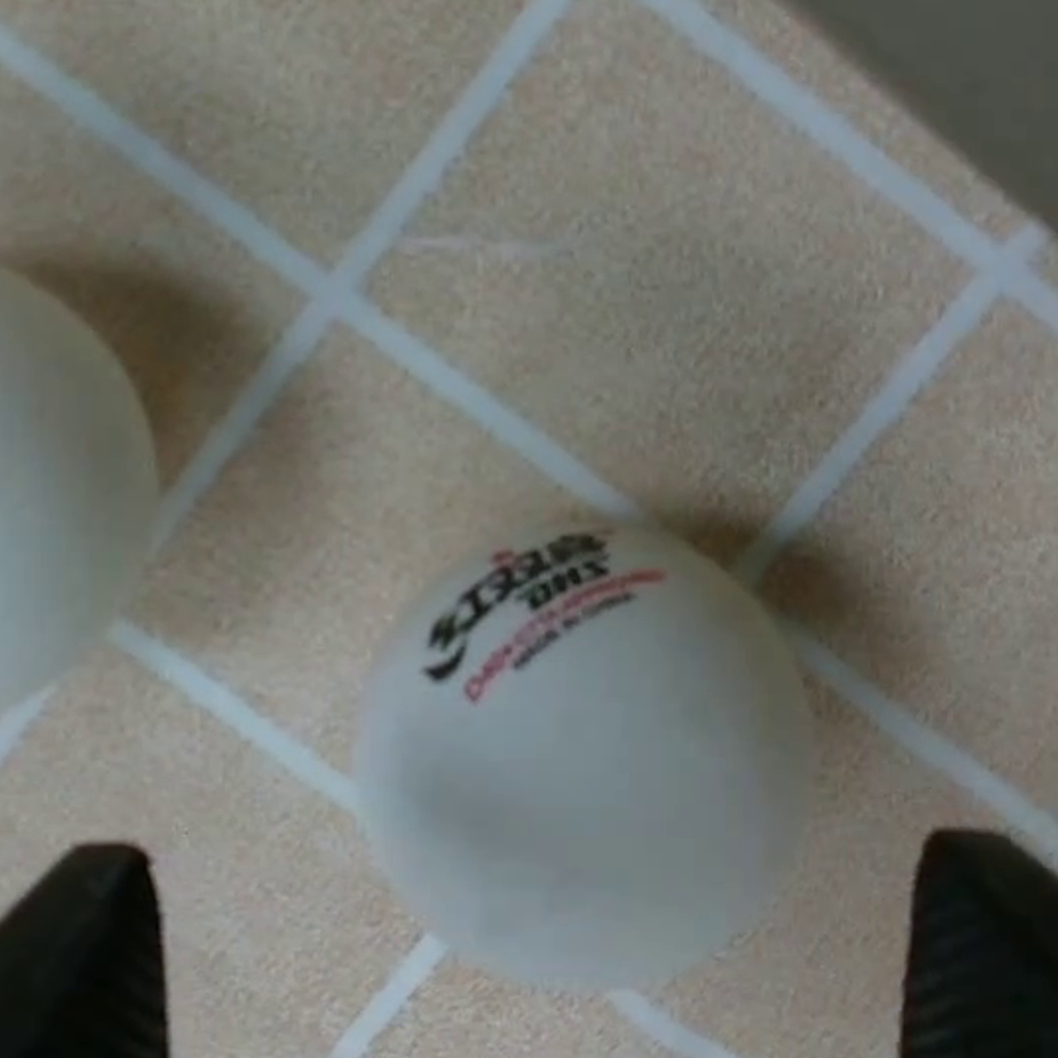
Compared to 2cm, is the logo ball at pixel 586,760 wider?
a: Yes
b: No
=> a
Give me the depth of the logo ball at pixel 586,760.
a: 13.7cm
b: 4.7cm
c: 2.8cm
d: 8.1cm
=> a
